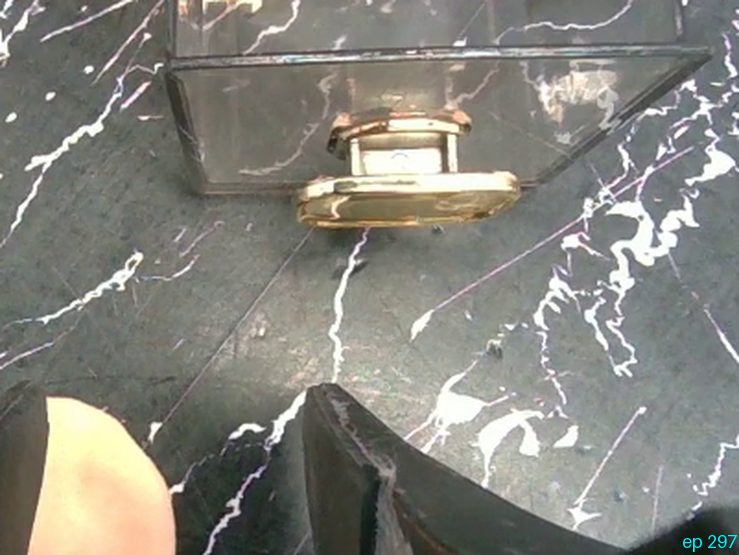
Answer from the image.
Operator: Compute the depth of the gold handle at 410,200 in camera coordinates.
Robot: 5.5 inches
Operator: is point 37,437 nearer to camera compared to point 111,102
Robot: yes
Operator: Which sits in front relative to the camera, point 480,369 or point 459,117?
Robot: point 459,117
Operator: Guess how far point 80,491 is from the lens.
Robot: 6.1 inches
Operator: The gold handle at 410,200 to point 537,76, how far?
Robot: 1.1 inches
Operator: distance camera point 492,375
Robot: 7.2 inches
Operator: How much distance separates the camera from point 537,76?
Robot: 5.2 inches
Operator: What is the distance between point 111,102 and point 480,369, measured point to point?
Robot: 4.1 inches
